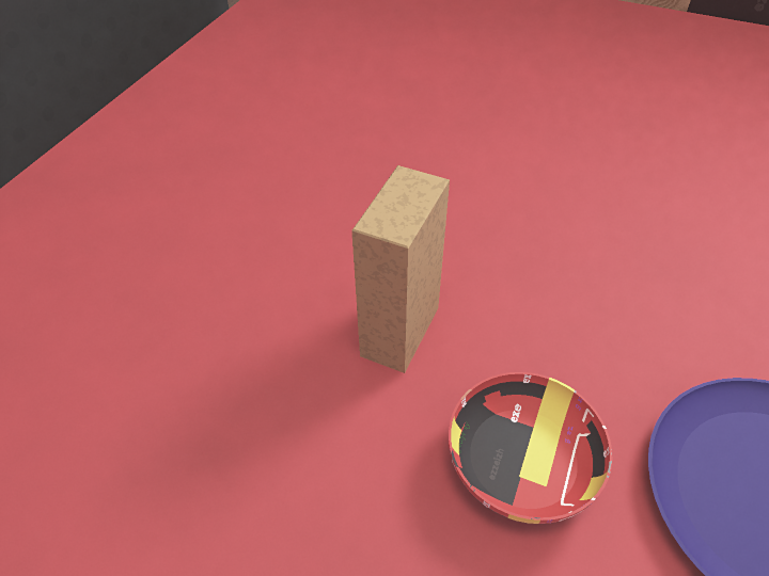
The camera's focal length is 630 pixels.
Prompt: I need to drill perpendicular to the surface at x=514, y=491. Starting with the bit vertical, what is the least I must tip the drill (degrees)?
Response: 0 deg

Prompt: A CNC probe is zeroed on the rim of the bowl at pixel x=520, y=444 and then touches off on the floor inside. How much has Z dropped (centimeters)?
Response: 2cm

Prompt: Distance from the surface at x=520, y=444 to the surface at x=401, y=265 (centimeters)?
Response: 12cm

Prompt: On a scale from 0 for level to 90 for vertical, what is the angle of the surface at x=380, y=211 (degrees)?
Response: 0 deg

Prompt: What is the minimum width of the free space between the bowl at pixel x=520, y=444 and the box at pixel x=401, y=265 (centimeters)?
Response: 4cm

